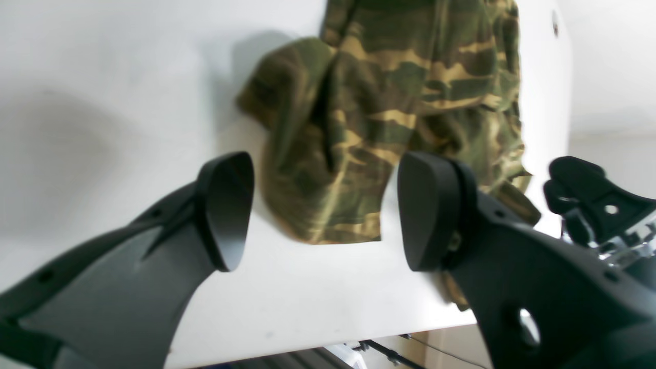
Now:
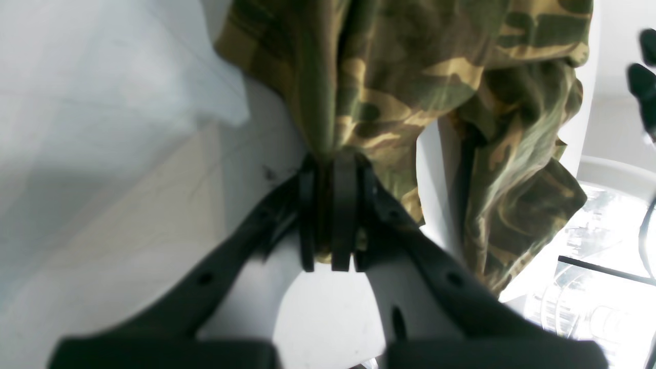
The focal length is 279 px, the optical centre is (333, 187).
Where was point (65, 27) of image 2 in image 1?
[164, 110]
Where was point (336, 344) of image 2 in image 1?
[321, 325]
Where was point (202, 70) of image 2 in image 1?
[229, 129]
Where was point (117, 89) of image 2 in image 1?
[186, 140]
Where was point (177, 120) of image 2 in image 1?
[215, 156]
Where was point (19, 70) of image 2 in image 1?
[142, 132]
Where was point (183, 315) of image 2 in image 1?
on the gripper
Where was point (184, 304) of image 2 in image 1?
on the gripper
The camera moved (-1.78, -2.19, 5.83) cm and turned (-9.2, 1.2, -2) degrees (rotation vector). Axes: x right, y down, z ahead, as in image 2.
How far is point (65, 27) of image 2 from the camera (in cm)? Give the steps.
Match in image 1: (164, 110)
Lens distortion: small
Without the rotation = (164, 110) rotated by (9.2, -1.2, 2) degrees = (149, 51)
Shift in x = 149 - 65 = 84 px
Pixels from centre = 149 - 333 = -184 px
Depth = (focal length × move right - pixels from centre × move ahead) / shift = (279 × (-1.78) - (-184) × 5.83) / 84 = (-496.62 - (-1072.72)) / 84 = 576.1 / 84 = 6.9 cm
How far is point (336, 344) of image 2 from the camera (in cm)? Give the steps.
Match in image 1: (321, 325)
Lens distortion: small
Without the rotation = (321, 325) rotated by (9.2, -1.2, 2) degrees = (312, 273)
Shift in y = 273 - 344 = -71 px
Pixels from centre = 273 - 187 = 86 px
Depth = (focal length × move down - pixels from centre × move ahead) / shift = (279 × (-2.19) - 86 × 5.83) / (-71) = (-611.01 - 501.38) / (-71) = -1112.39 / (-71) = 15.7 cm
